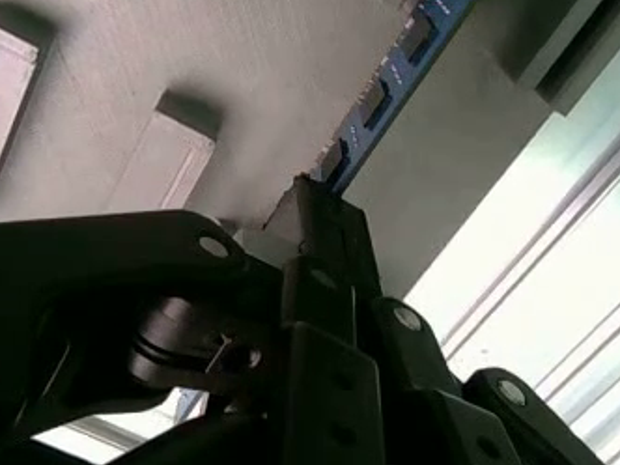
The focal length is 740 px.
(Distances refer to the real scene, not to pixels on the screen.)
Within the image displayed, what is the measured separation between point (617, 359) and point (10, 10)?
20.8cm

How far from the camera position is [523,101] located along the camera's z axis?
19.6cm

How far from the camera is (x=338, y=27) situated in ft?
0.61

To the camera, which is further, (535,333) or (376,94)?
(535,333)

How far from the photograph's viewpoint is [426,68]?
15.4cm

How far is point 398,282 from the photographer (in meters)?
0.22

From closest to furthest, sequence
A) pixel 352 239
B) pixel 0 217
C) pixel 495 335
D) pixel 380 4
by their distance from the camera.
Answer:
pixel 352 239
pixel 380 4
pixel 0 217
pixel 495 335

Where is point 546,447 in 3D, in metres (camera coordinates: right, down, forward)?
(0.035, 0.032, 0.110)

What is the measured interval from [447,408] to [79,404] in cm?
5.0

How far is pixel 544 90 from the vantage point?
0.18m

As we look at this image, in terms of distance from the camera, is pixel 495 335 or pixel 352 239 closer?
pixel 352 239

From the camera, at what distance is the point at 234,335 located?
107 millimetres

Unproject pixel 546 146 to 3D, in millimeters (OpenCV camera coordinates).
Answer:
(64, -23, 207)

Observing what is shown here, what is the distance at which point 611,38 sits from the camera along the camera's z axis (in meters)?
0.17

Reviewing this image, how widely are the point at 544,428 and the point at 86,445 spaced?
192 millimetres

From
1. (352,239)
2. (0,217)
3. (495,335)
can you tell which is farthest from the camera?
(495,335)

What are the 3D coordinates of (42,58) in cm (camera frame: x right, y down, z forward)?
(-6.6, -4.2, 18.0)

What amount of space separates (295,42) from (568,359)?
0.14 m

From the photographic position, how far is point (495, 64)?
19.0cm

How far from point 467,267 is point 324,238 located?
3.77 inches

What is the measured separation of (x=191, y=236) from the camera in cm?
11.2

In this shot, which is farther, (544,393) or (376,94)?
(544,393)

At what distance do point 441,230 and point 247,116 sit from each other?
0.06m
